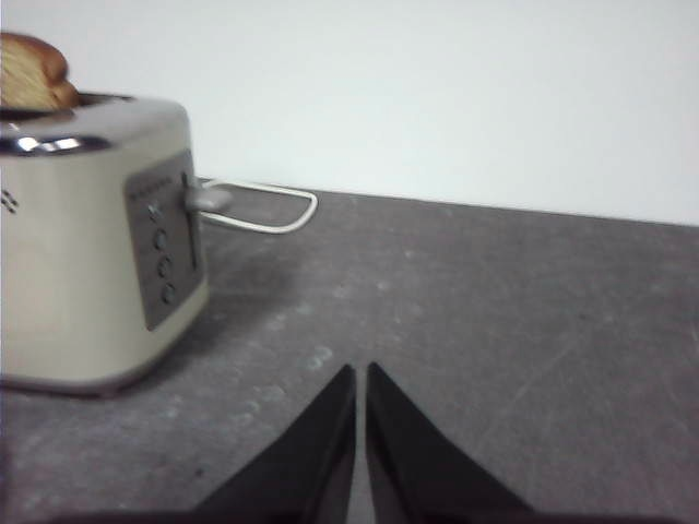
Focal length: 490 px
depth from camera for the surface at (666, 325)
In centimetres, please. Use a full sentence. Looking through the camera, the surface at (666, 325) is about 46.2 centimetres away.
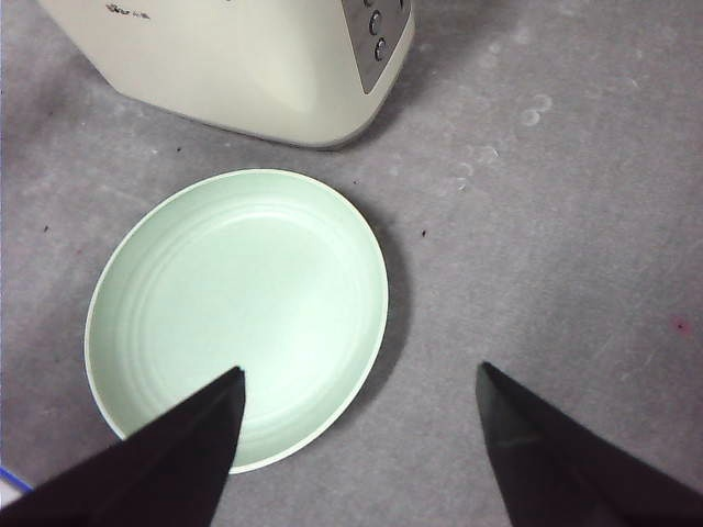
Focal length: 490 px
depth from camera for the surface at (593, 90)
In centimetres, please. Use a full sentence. Looking through the camera, the surface at (593, 90) is about 36.6 centimetres away.
